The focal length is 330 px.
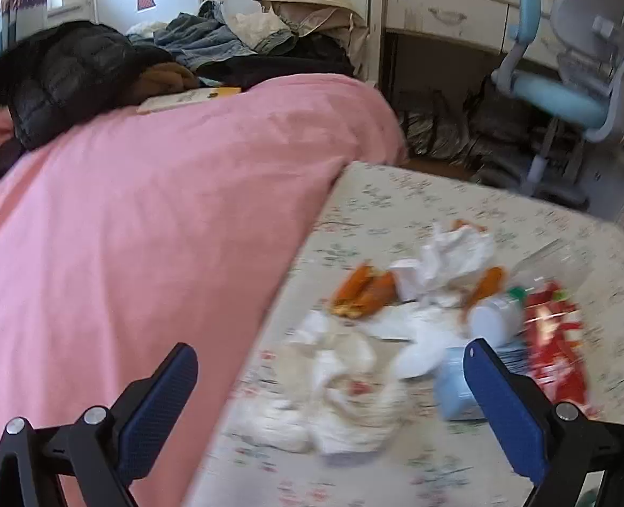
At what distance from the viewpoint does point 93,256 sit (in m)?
0.254

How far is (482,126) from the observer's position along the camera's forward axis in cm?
122.7

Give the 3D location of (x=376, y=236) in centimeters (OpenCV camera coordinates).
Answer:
(7.0, -1.9, 35.1)

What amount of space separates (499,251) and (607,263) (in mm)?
185

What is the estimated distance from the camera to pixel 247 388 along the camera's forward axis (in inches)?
8.89

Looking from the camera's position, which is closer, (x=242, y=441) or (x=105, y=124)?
(x=242, y=441)

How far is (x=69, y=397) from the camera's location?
167 mm

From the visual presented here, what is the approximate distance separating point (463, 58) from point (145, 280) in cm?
163.4

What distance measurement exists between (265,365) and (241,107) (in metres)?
0.418

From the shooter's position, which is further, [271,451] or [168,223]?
[168,223]

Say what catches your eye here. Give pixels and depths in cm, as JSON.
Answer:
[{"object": "blue desk chair", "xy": [571, 98], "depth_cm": 55.4}, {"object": "snack bag", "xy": [555, 344], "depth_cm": 15.9}, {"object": "white bottle", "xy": [491, 317], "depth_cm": 21.1}, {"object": "pink bed", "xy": [90, 243], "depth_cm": 26.7}, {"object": "tissues", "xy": [347, 392], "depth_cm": 19.0}]

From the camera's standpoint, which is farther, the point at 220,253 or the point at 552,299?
the point at 220,253

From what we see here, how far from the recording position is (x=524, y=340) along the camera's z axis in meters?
0.210

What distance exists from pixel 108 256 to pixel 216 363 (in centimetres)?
13.7

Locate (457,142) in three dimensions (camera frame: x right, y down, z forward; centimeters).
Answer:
(63.1, -48.8, 128.0)

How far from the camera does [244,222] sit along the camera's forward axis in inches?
12.53

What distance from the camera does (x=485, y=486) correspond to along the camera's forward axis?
16.1cm

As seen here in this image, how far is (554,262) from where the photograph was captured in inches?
9.80
